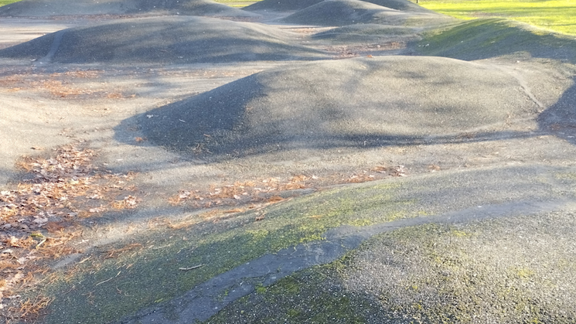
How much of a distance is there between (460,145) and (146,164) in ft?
17.0

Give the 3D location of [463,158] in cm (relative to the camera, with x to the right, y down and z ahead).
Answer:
(265, -4, 970)

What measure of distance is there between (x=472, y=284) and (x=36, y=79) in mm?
14261

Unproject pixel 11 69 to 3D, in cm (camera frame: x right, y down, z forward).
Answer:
(-796, -268, 1674)

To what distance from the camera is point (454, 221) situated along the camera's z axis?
16.9 feet

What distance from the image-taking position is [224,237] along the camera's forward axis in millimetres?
5797

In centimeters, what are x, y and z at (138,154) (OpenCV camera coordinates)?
(-256, -14, 1017)

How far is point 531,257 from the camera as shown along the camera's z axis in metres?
4.56

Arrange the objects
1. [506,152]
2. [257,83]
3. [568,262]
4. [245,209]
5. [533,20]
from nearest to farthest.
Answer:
[568,262]
[245,209]
[506,152]
[257,83]
[533,20]

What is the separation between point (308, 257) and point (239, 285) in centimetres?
57

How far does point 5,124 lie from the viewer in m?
10.6

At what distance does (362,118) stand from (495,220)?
20.4 ft

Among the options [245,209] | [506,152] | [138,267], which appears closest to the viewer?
[138,267]

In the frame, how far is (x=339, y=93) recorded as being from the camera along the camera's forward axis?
1194cm

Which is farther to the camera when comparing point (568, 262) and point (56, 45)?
point (56, 45)

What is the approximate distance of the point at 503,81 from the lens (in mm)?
13101

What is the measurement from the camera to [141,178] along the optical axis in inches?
358

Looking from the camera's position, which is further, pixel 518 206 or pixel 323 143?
pixel 323 143

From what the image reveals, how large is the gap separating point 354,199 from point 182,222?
209 centimetres

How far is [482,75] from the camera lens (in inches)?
520

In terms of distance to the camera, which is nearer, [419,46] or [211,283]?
[211,283]

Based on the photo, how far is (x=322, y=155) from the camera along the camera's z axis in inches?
395

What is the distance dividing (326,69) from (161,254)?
793 cm
